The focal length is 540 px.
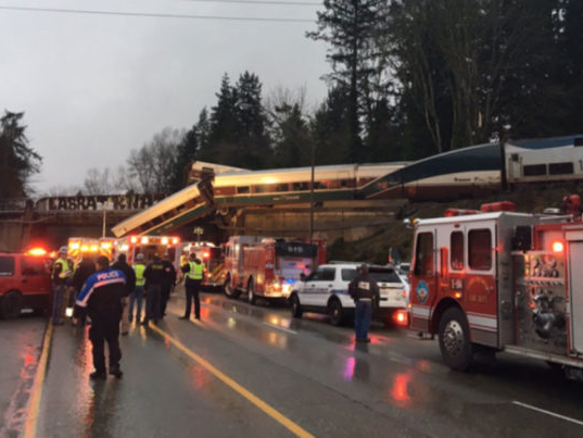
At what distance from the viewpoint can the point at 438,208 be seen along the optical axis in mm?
32910

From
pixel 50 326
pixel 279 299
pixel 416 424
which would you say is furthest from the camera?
pixel 279 299

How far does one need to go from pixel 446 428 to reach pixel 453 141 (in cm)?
3916

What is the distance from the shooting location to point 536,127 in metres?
44.7

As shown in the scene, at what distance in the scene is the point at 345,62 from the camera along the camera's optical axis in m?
60.4

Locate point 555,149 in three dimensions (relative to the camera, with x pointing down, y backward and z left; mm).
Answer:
(-3707, -28431, -14081)

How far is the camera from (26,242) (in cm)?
5356

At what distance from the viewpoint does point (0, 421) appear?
228 inches

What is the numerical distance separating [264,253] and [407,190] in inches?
629

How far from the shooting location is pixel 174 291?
28.9m

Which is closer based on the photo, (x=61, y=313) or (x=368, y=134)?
(x=61, y=313)

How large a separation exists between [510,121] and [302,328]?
39.6m

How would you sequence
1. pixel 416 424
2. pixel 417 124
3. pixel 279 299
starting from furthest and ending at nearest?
pixel 417 124
pixel 279 299
pixel 416 424

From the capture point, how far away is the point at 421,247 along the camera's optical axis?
1014 cm

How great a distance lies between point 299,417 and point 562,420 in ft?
10.1

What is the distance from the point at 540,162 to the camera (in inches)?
1138

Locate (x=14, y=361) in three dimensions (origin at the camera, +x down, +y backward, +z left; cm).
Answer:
(241, -919, 469)

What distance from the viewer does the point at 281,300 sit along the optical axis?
21.9 metres

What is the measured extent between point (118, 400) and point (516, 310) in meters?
5.72

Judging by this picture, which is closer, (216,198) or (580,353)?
(580,353)

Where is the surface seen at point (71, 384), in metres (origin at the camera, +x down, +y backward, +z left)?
(2.29, -7.51, 3.05)

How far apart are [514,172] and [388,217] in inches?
365
